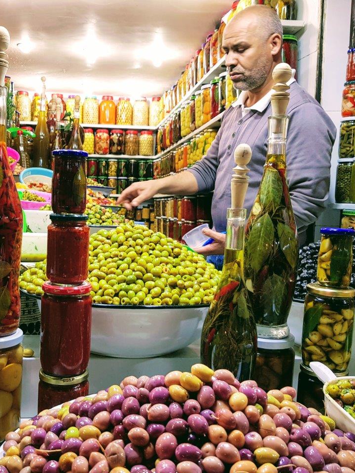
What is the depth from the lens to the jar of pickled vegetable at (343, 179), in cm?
266.2
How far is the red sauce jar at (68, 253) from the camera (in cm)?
75.3
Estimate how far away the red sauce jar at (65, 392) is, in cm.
76.6
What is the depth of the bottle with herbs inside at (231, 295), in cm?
73.7
